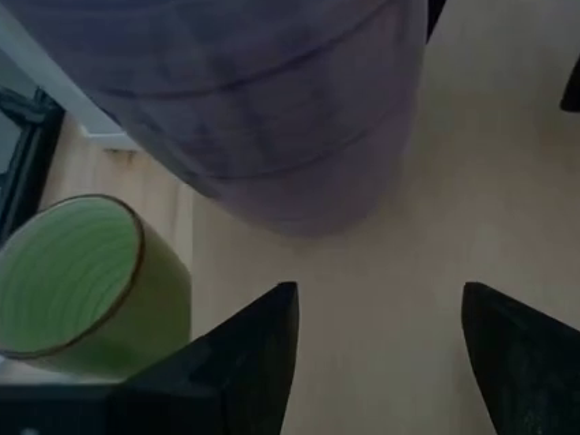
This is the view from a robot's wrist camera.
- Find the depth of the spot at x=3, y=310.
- Roughly 8.9 inches.
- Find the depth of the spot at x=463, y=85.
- Roughly 6.2 inches.
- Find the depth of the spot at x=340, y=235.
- Roughly 5.4 inches.
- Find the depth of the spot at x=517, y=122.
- Roughly 5.6 inches.
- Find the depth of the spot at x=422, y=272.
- Roughly 4.8 inches.
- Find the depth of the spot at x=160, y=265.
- Roughly 9.2 inches.
